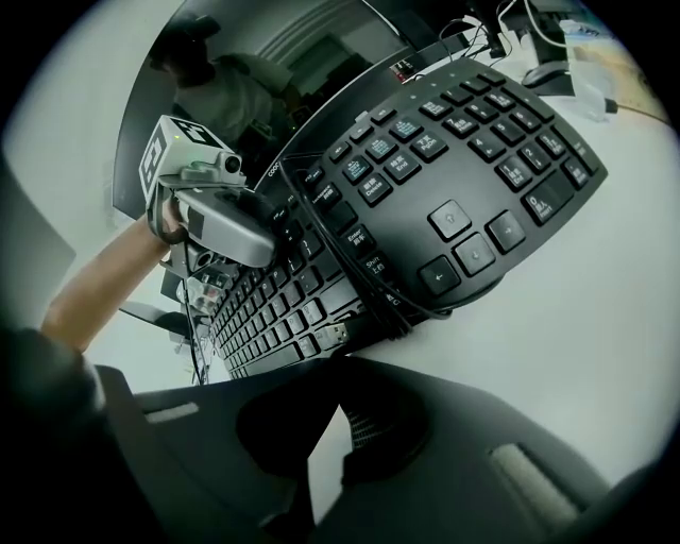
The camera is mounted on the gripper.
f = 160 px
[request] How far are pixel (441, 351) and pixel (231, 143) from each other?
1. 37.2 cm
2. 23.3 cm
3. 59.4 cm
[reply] 1
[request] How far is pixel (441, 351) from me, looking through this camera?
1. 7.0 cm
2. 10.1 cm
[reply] 1
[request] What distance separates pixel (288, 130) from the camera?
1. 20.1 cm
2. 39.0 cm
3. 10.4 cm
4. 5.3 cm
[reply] 1
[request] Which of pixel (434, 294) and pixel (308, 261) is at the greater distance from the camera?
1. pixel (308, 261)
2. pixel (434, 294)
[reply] 1
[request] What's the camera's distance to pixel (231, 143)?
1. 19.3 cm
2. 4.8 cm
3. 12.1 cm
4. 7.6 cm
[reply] 1
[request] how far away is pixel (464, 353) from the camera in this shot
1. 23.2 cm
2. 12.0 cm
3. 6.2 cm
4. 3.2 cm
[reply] 3
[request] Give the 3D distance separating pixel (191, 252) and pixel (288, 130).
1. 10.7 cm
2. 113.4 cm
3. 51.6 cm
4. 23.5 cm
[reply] 4
